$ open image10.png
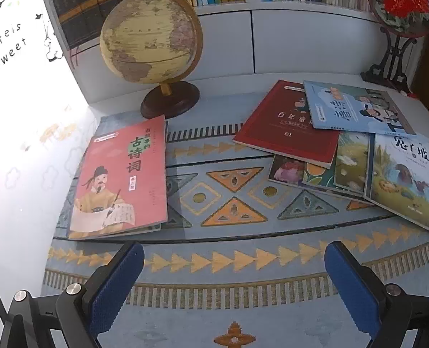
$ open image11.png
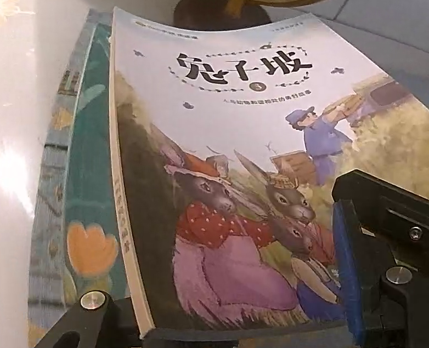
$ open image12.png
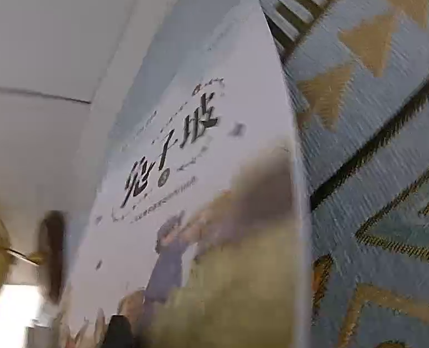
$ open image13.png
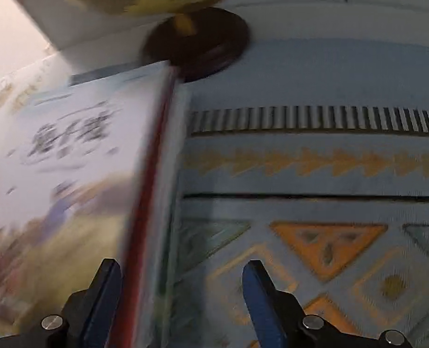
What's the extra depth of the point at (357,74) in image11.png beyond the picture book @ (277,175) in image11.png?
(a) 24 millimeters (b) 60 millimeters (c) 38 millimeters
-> c
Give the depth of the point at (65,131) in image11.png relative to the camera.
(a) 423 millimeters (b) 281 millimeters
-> b
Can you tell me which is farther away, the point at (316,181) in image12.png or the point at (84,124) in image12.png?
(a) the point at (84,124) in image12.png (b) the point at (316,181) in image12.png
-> a
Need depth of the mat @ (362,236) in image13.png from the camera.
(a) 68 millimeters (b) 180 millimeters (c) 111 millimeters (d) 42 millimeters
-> b
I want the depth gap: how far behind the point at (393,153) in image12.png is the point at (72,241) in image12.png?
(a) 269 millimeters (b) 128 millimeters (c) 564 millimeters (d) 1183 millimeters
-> a
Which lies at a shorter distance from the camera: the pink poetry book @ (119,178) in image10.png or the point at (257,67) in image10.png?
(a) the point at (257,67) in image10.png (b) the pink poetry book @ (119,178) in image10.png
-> b
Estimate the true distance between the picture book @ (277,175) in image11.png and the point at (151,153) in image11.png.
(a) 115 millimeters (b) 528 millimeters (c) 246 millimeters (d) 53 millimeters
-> d
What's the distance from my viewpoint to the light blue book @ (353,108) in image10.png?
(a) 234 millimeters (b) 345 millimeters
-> b
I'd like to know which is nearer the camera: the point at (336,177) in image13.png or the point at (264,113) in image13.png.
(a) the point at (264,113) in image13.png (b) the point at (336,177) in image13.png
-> b
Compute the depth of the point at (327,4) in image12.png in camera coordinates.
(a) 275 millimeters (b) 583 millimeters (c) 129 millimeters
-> c
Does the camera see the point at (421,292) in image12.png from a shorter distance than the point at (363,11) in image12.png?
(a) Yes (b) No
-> a
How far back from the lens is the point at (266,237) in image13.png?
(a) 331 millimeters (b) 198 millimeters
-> b
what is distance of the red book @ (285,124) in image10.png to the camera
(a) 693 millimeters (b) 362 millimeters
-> b
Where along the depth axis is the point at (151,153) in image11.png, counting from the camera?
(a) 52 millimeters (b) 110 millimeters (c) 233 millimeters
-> b
